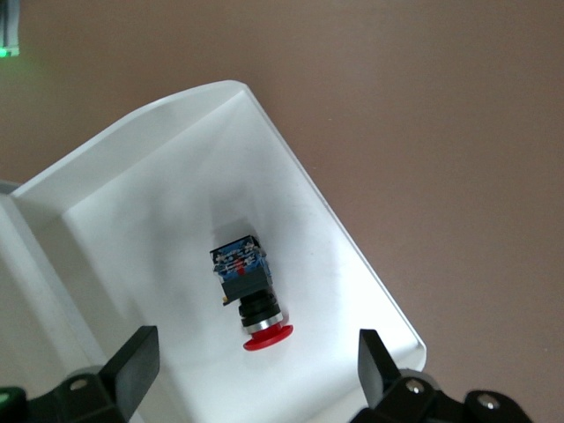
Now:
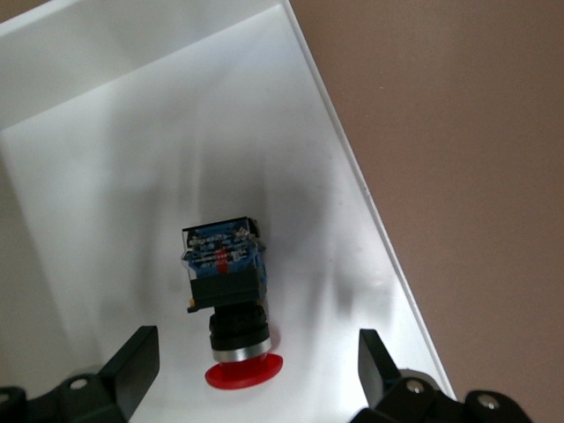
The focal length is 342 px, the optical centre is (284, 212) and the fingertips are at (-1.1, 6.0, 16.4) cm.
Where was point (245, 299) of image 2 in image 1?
[259, 288]
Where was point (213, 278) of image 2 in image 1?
[236, 279]
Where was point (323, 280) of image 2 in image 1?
[310, 268]
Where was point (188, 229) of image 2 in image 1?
[213, 251]
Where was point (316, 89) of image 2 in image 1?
[279, 142]
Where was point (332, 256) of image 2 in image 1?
[312, 250]
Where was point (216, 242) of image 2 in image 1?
[233, 255]
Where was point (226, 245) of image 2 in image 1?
[240, 256]
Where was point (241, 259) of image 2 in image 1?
[251, 263]
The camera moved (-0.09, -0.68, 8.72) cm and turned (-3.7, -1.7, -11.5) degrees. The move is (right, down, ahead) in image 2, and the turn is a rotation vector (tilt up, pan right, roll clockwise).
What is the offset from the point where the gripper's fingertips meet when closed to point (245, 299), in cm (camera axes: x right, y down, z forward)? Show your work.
In image 1: (259, 288)
Lens distortion: small
With the camera's turn undone = (259, 288) rotated by (3.7, 1.7, 11.5) degrees = (257, 260)
Shift in y = 260 - 299 = -39 px
Pixels from centre = 260 - 212 = 48 px
Depth = (focal length · move down - pixels from centre · move ahead) / shift = (342 · (-0.68) - 48 · 8.72) / (-39) = (-232.56 - 418.56) / (-39) = -651.12 / (-39) = 16.7 cm
Right of the camera = (x - centre x) · depth / focal length = (245 - 284) · 16.7 / 342 = -1.9 cm
Down from the camera = (y - centre y) · depth / focal length = (299 - 212) · 16.7 / 342 = 4.2 cm
Offset = (right, down, depth) - fingertips = (-1.9, 4.2, 16.7) - (-1.1, 6.0, 16.4) = (-0.8, -1.8, 0.3) cm
Between the fingers? maybe
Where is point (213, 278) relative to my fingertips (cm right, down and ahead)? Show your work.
In image 1: (236, 279)
Lens distortion: small
With the camera's turn undone = (236, 279) rotated by (3.7, 1.7, 11.5) degrees = (237, 247)
Shift in y = 247 - 278 = -31 px
Pixels from centre = 247 - 212 = 35 px
Depth = (focal length · move down - pixels from centre · move ahead) / shift = (342 · (-0.68) - 35 · 8.72) / (-31) = (-232.56 - 305.2) / (-31) = -537.76 / (-31) = 17.3 cm
Right of the camera = (x - centre x) · depth / focal length = (213 - 284) · 17.3 / 342 = -3.6 cm
Down from the camera = (y - centre y) · depth / focal length = (278 - 212) · 17.3 / 342 = 3.3 cm
Offset = (right, down, depth) - fingertips = (-3.6, 3.3, 17.3) - (-1.1, 6.0, 16.4) = (-2.5, -2.7, 0.9) cm
Between the fingers? no
